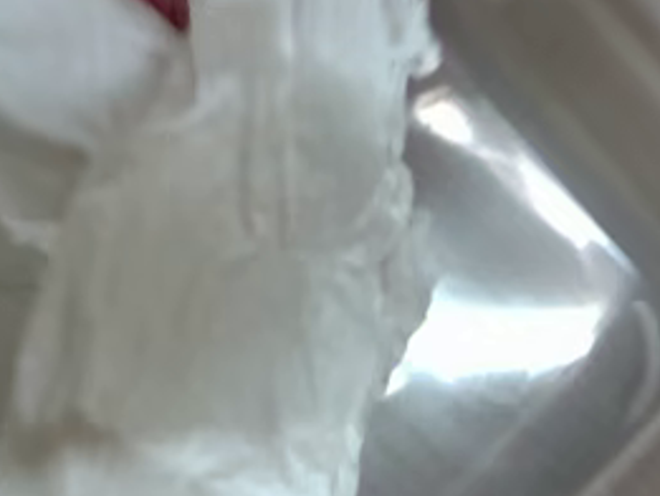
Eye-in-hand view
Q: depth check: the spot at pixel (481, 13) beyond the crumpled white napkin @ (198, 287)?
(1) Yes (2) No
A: (1) Yes
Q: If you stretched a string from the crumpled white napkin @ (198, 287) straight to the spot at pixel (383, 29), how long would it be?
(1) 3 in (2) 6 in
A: (1) 3 in
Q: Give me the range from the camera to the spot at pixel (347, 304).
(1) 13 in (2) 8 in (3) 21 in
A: (2) 8 in
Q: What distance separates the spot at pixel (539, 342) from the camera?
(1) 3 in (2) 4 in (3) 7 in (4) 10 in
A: (4) 10 in
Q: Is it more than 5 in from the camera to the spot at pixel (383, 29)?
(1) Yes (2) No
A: (1) Yes
